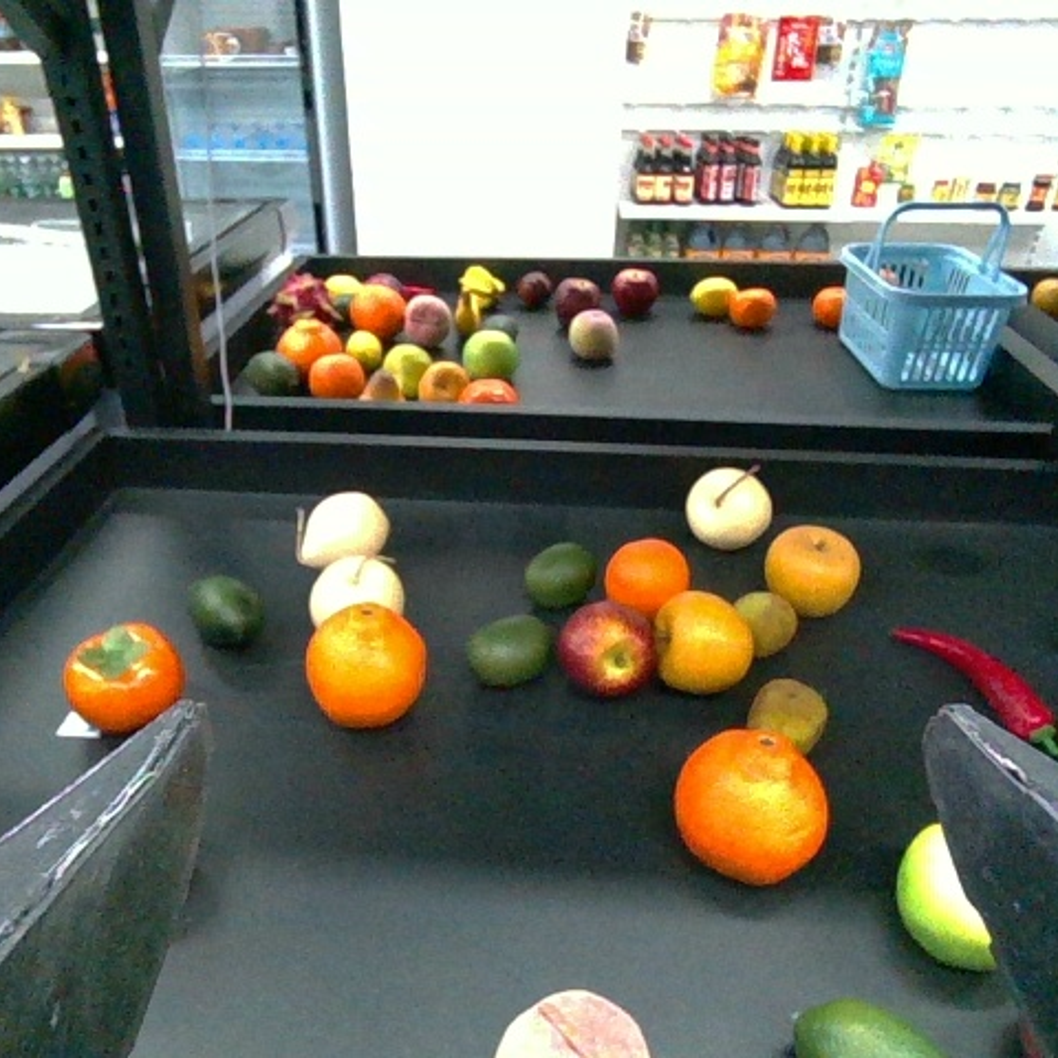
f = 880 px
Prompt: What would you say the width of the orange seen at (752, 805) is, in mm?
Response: 99

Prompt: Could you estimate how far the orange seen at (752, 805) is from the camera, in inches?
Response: 22.0

